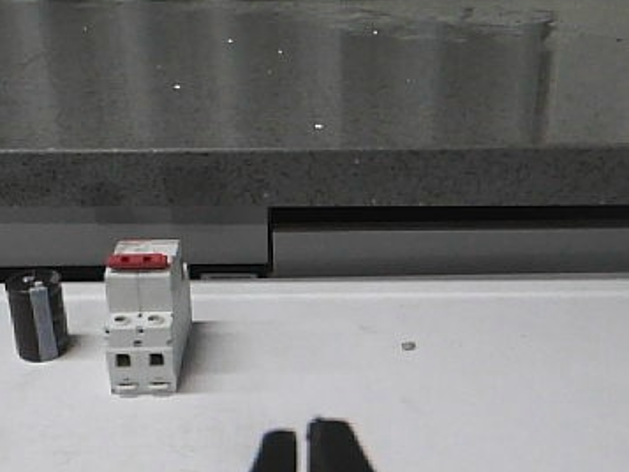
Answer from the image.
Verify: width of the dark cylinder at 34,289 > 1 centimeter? Yep.
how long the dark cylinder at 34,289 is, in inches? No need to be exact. Approximately 2 inches.
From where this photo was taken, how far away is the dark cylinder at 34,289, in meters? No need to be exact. Approximately 0.47 meters.
